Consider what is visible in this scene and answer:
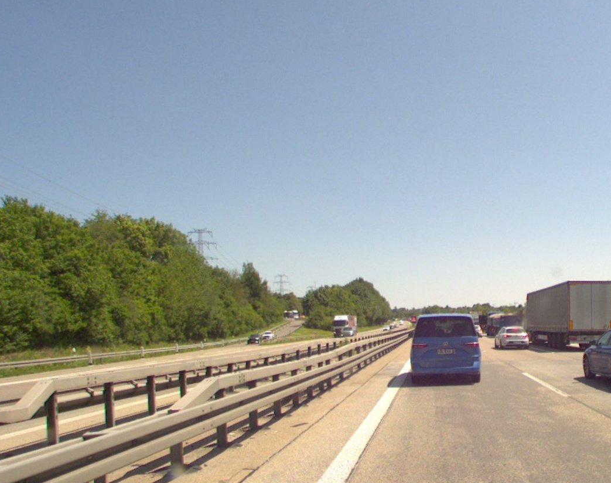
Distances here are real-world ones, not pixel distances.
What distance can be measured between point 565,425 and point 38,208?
64576mm

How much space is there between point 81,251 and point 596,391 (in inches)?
1972

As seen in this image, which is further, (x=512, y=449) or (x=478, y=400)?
(x=478, y=400)

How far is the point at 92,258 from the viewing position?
59770 mm

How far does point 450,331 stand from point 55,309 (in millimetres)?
43483

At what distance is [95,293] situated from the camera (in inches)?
2098

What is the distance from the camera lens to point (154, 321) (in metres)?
70.0

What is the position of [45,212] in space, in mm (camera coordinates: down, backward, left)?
(-1846, -54206, 20386)

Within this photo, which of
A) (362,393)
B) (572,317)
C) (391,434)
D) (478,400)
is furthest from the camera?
(572,317)

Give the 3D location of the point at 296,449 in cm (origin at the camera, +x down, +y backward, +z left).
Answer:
(261, -715, 8)

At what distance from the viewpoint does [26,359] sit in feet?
146

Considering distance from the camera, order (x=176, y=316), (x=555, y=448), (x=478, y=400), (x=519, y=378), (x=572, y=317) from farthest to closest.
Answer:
(x=176, y=316)
(x=572, y=317)
(x=519, y=378)
(x=478, y=400)
(x=555, y=448)

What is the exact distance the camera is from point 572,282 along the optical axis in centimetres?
2903

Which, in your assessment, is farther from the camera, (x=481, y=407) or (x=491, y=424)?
(x=481, y=407)

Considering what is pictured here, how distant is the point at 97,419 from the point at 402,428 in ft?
20.3

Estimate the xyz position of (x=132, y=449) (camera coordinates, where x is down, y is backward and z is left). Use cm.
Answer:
(173, -500, 138)

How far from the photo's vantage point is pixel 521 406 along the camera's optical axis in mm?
9632

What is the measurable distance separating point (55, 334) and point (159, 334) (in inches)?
949

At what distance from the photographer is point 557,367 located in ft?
57.8

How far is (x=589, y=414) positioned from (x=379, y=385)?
701 centimetres

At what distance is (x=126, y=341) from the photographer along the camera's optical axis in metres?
63.6

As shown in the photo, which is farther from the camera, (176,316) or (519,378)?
(176,316)

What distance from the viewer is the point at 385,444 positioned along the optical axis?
23.2 feet
